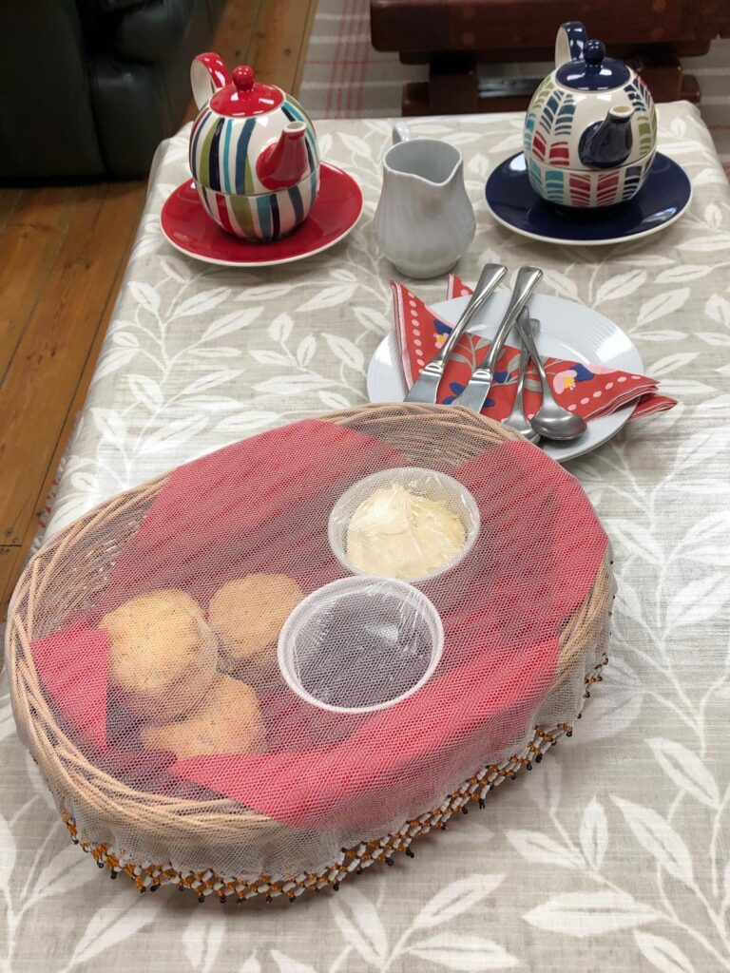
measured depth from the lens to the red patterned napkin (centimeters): 98
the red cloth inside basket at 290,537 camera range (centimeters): 83
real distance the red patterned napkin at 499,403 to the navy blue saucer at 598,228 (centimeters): 23
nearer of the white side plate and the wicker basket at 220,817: wicker basket
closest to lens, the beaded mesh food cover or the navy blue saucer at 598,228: beaded mesh food cover
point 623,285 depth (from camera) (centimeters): 109
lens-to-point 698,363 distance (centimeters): 101
